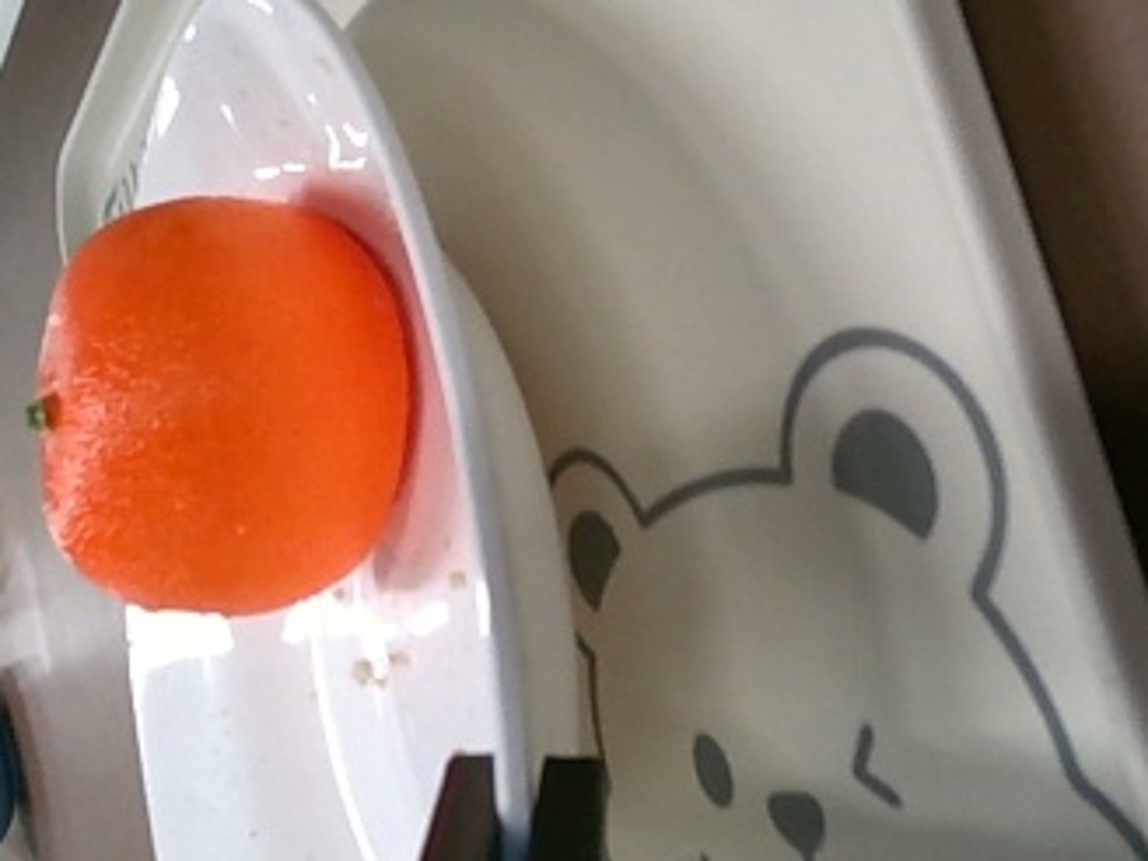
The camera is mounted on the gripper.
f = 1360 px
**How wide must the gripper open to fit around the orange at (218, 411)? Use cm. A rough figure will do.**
6 cm.

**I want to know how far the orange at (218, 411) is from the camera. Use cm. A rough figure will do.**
20 cm.

